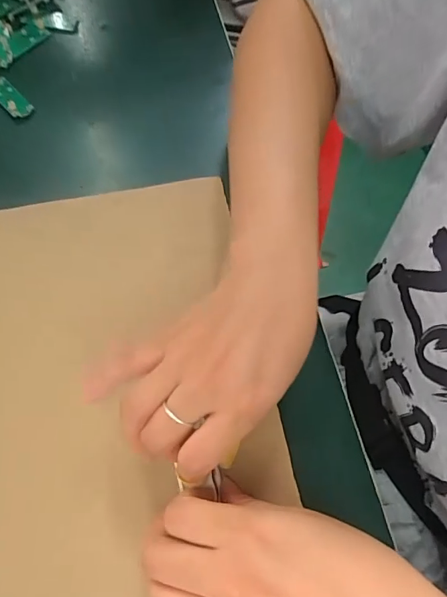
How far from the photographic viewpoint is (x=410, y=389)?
0.24 m

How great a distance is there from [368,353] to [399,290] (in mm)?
105

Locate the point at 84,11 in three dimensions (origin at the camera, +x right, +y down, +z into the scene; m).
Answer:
(-0.133, -0.266, 0.453)

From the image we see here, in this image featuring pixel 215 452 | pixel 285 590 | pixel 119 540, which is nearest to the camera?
pixel 285 590

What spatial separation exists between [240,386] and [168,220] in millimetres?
167

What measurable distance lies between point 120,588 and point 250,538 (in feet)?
0.32

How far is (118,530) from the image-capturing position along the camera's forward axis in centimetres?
22.8

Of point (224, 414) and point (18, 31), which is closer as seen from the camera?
point (224, 414)

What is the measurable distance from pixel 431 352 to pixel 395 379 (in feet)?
0.11

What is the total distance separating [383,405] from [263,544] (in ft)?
0.60

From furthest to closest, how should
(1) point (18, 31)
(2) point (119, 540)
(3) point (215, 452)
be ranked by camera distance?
(1) point (18, 31) → (2) point (119, 540) → (3) point (215, 452)

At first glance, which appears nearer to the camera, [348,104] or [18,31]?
[348,104]

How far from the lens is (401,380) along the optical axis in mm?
248

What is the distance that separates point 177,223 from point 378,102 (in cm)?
14.8

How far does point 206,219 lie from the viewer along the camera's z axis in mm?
328

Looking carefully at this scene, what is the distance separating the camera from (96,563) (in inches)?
8.59

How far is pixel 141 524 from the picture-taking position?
0.748 feet

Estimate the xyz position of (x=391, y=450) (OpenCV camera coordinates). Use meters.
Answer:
(0.118, 0.109, 0.300)

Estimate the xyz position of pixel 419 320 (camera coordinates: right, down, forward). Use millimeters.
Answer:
(101, 14, 232)

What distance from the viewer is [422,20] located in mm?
256

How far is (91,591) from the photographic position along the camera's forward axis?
0.21 metres

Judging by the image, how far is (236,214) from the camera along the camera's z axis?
32.6cm
